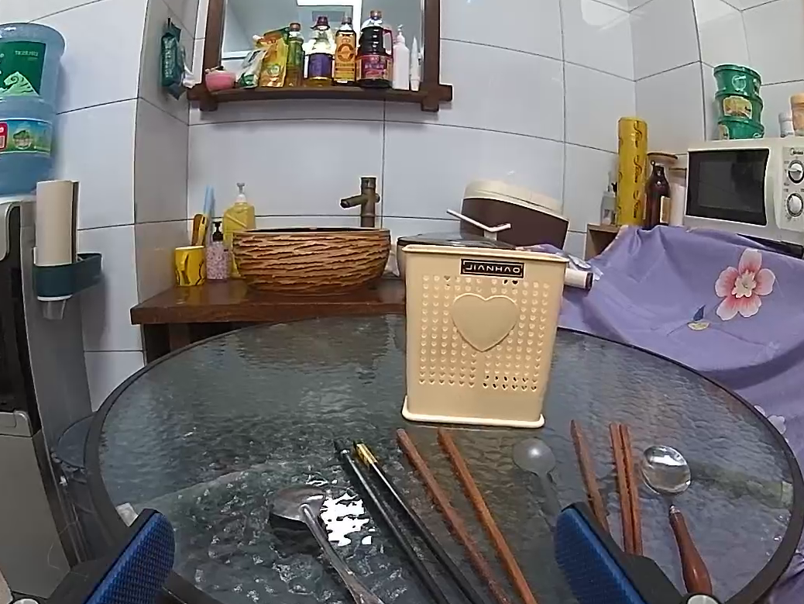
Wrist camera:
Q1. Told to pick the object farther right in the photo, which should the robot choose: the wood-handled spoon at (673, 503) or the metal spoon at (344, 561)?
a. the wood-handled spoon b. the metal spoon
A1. a

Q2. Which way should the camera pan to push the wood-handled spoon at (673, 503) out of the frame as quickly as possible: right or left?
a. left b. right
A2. a

